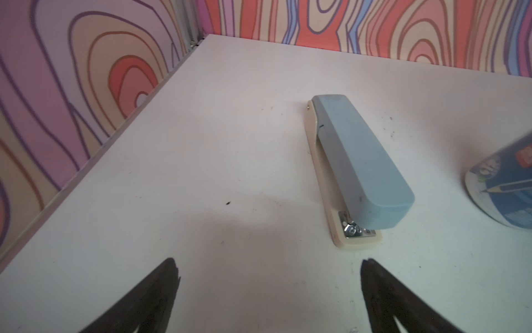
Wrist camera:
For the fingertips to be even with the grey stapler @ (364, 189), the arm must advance 4.2 cm.
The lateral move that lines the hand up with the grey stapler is 6.6 cm to the right.
